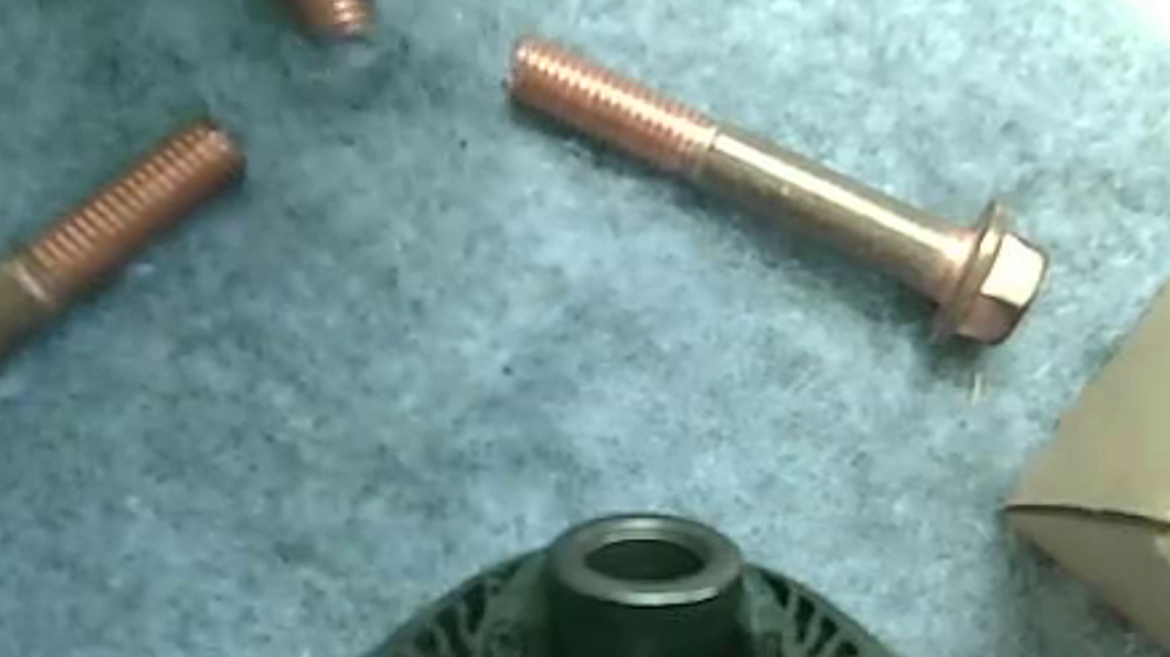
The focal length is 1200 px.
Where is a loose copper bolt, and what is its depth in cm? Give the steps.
Pixel: (770, 188)
Opposite edges: (532, 38), (1032, 303)
Size in the image = sqrt((1032 - 532)^2 + (303 - 38)^2) = 566 px
Actual size ≈ 7.4 cm
Depth = focal length * actual size / size in the image = 1200 * 7.4 / 566 = 15.7 cm
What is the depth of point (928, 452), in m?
0.163
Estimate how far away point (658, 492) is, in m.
0.159
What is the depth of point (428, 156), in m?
0.161
